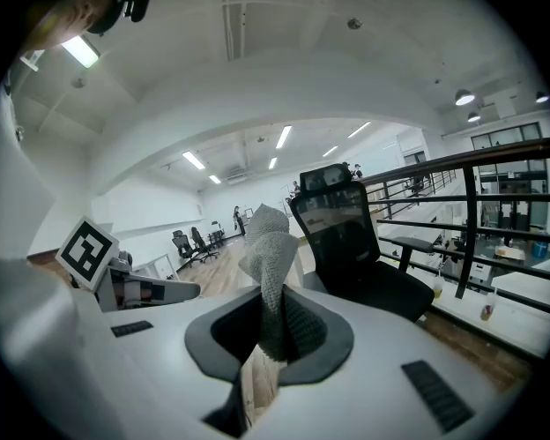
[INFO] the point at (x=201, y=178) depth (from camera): 4.78 m.
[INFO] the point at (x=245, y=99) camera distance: 1.35 m.
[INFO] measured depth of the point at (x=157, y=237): 2.81 m.
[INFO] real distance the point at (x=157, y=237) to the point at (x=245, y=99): 3.69 m.
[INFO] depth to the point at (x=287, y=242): 0.11 m.
